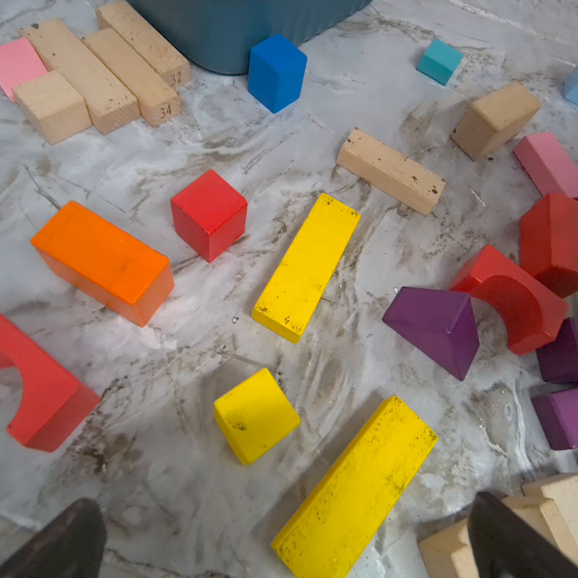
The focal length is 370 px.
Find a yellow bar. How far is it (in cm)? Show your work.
Position in the image: (323, 540)
Edges: (296, 577), (414, 412)
Span in the image = sqrt((414 - 296)^2 + (577 - 412)^2) = 203 px
Real span ≈ 8.6 cm
Distance = focal length * real span / span in the image = 370 * 8.6 / 203 = 15.7 cm
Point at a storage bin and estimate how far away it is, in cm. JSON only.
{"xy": [214, 14], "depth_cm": 22.6}
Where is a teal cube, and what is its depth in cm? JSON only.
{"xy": [439, 62], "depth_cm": 30.3}
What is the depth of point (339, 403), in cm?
19.2
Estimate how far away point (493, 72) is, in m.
0.336
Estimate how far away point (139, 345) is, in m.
0.185
